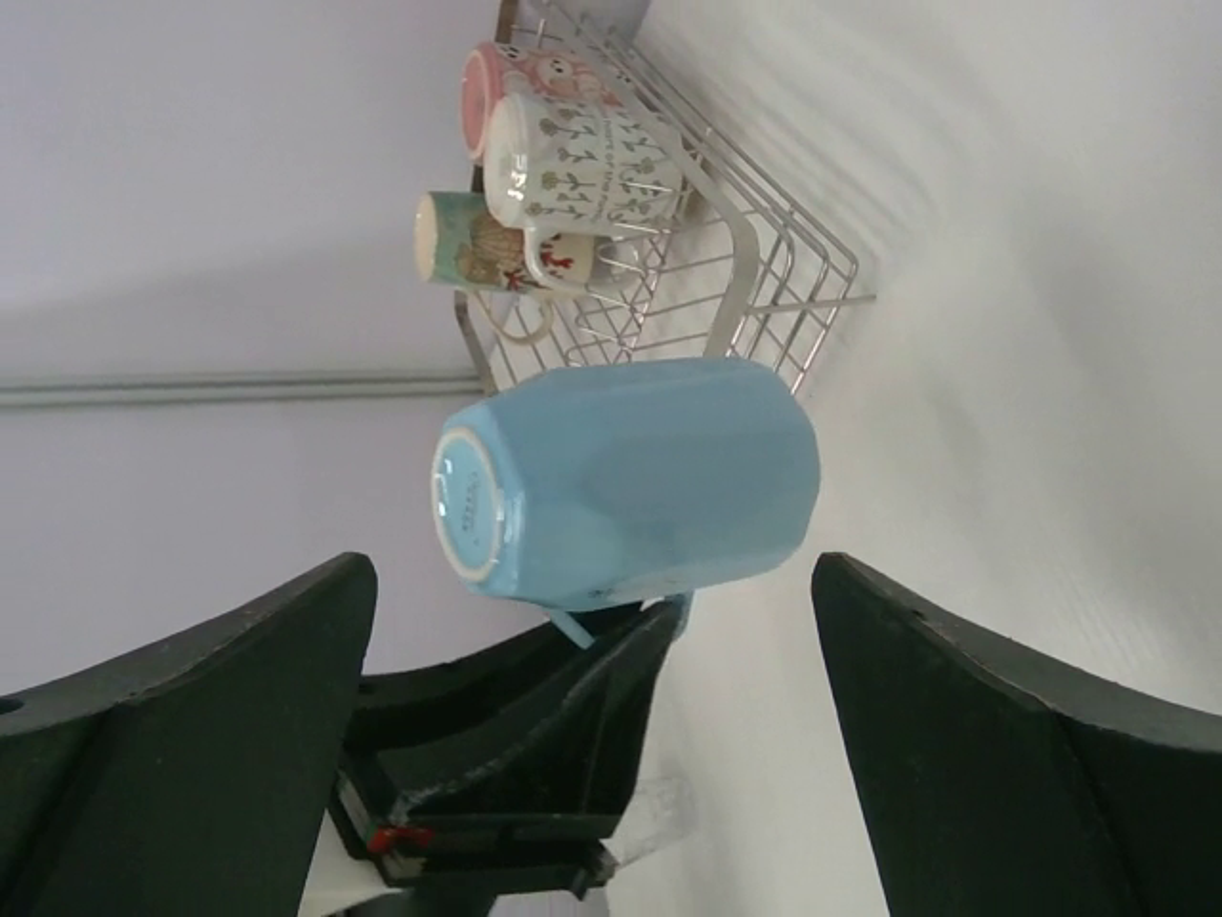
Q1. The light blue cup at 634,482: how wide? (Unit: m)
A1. 0.077 metres

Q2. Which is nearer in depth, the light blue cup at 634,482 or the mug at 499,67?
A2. the light blue cup

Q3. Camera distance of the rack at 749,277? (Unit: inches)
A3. 13.4 inches

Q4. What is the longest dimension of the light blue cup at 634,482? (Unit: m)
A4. 0.123 metres

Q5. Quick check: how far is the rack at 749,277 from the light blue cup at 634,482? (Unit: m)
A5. 0.162 metres

